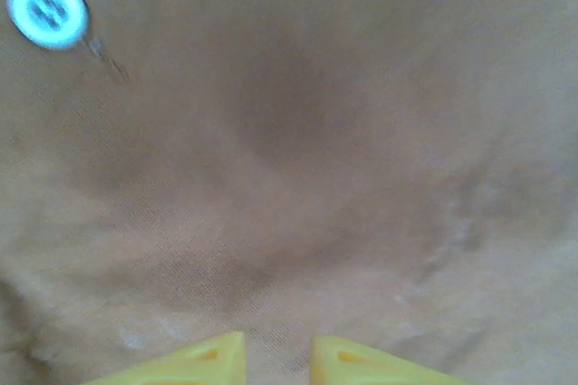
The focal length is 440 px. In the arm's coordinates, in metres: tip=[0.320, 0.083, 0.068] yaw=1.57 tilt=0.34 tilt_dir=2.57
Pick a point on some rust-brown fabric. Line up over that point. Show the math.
Rust-brown fabric: at (365, 137)
Going straight down, the gripper lands at: (254, 287)
Error right in the image ~ 0.031 m
Error up in the image ~ 0.044 m
Image right, in the arm's axes = (cos(yaw), sin(yaw)) = (cos(1.57), sin(1.57)) = (0.001, 1.000)
Image up, in the arm's axes = (-sin(yaw), cos(yaw)) = (-1.000, 0.001)
Move = error right * image right + error up * image up = 0.031 * (0.001, 1.000) + 0.044 * (-1.000, 0.001) = (-0.044, 0.031) m
Target = tip + move = (0.320, 0.083) + (-0.044, 0.031) = (0.276, 0.114) m
Length of the move = sqrt((-0.044)**2 + 0.031**2) = 0.054 m
Lined up to begin with (within 0.02 m)? 0.054 >= 0.02, so no
